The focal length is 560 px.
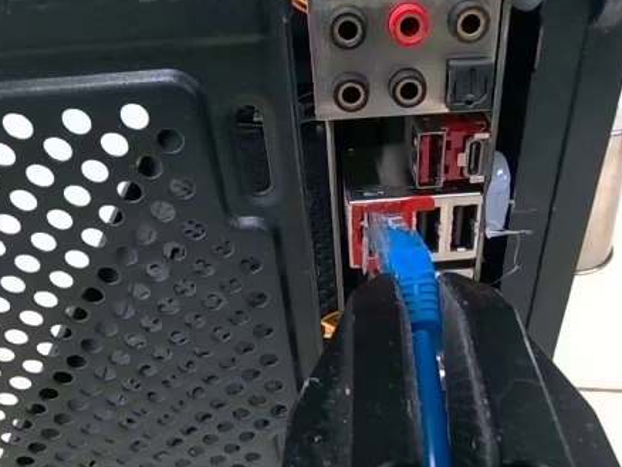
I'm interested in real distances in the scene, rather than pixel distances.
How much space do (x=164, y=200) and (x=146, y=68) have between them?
0.03 metres

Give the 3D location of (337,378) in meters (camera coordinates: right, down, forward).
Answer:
(0.003, 0.018, 0.069)

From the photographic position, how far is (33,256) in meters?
0.13

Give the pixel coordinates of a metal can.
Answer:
(604, 207)

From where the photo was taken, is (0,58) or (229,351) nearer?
(0,58)

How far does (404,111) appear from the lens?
0.12 meters

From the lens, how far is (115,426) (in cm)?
16.3

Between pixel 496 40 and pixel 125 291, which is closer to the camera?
pixel 496 40

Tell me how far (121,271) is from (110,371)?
0.04 m

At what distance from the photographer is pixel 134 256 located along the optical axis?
13.1cm

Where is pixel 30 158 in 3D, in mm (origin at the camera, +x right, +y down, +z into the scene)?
(-55, -15, 115)

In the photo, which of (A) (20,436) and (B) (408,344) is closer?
(B) (408,344)

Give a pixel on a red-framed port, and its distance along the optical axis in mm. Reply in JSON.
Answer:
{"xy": [369, 230], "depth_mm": 134}

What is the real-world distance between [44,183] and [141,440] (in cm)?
8.6

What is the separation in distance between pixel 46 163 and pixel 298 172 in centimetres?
5.0

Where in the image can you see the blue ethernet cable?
[428,383]

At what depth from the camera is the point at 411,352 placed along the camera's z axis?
71 mm

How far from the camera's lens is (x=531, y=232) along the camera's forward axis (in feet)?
0.45

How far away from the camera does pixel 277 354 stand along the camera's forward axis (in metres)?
0.15

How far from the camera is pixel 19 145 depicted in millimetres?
113
